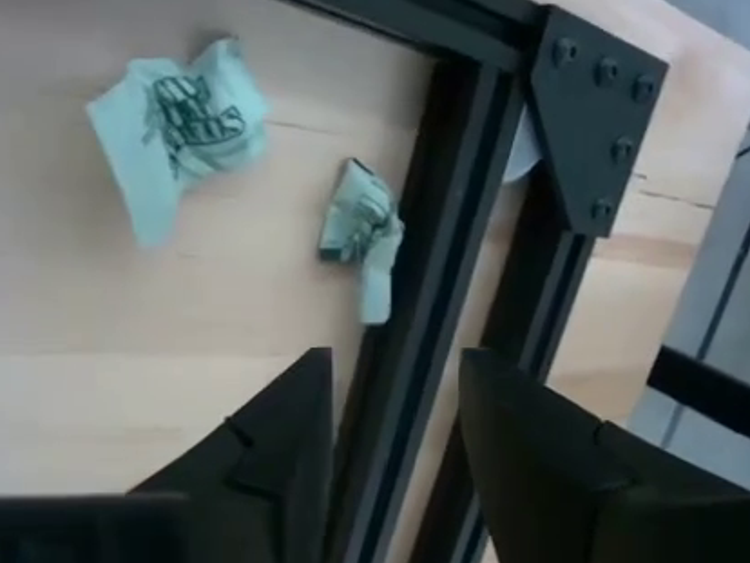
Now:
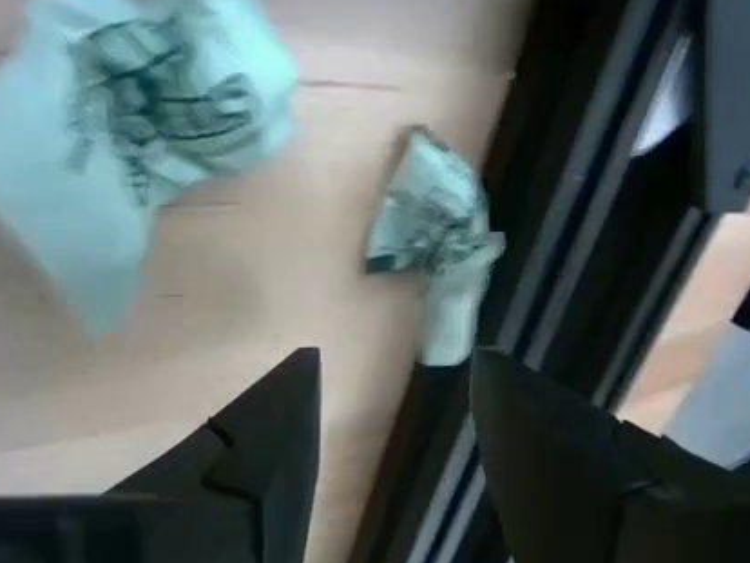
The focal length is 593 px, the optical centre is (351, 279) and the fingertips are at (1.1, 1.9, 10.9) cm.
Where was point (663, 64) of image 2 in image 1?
[514, 125]
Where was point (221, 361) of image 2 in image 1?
[217, 311]
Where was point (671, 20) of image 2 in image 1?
[511, 96]
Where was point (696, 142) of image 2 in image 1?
[552, 180]
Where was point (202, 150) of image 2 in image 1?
[212, 152]
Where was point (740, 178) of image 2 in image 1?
[593, 210]
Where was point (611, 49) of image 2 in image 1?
[470, 111]
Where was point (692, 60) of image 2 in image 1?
[533, 123]
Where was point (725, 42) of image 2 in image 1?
[553, 111]
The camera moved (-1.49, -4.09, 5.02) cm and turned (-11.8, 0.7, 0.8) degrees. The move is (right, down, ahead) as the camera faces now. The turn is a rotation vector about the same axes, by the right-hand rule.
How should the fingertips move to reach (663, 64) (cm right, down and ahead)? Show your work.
Match in image 1: (514, 125)
Lens distortion: small
With the camera's turn undone = (514, 125) rotated by (11.8, -0.7, -0.8) degrees = (516, -16)
Parallax in x = 516 − 663 = -147 px
Pixels from centre = 516 − 351 = 165 px
Depth = (focal length × move right − pixels from centre × move ahead) ÷ parallax = (593 × (-1.49) − 165 × 5.02) ÷ (-147) = (-883.57 − 828.3) ÷ (-147) = -1711.87 ÷ (-147) = 11.6 cm
Right of the camera = (x − centre x) × depth ÷ focal length = (663 − 351) × 11.6 ÷ 593 = 6.1 cm
Down from the camera = (y − centre y) × depth ÷ focal length = (64 − 279) × 11.6 ÷ 593 = -4.2 cm
From the fingertips = (right, down, depth) − fingertips = (6.1, -4.2, 11.6) − (1.1, 1.9, 10.9) = (5.0, -6.1, 0.7) cm
Would closing now pinch that exact spot? no
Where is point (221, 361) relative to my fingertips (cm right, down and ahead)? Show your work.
Match in image 1: (217, 311)
Lens distortion: small
With the camera's turn undone = (217, 311) rotated by (11.8, -0.7, -0.8) degrees = (208, 190)
Parallax in y = 190 − 361 = -171 px
Pixels from centre = 190 − 279 = -89 px
Depth = (focal length × move down − pixels from centre × move ahead) ÷ parallax = (593 × (-4.09) − (-89) × 5.02) ÷ (-171) = (-2425.37 − (-446.78)) ÷ (-171) = -1978.59 ÷ (-171) = 11.6 cm
Right of the camera = (x − centre x) × depth ÷ focal length = (221 − 351) × 11.6 ÷ 593 = -2.5 cm
Down from the camera = (y − centre y) × depth ÷ focal length = (361 − 279) × 11.6 ÷ 593 = 1.6 cm
From the fingertips = (right, down, depth) − fingertips = (-2.5, 1.6, 11.6) − (1.1, 1.9, 10.9) = (-3.6, -0.3, 0.7) cm
Would closing now pinch that exact spot? maybe
